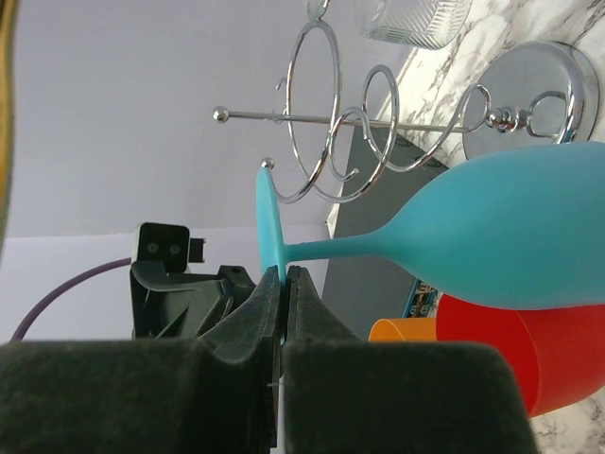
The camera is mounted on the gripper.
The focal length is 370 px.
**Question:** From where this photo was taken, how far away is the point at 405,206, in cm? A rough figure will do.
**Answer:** Looks like 17 centimetres.

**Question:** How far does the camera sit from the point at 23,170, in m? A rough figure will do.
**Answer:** 0.65 metres, roughly.

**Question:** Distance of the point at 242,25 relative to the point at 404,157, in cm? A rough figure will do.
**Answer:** ~29 centimetres

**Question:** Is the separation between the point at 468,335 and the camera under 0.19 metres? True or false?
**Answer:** false

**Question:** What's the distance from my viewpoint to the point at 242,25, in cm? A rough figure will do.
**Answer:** The camera is 51 centimetres from the point at 242,25.

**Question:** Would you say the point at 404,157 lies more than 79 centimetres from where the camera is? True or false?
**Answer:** false

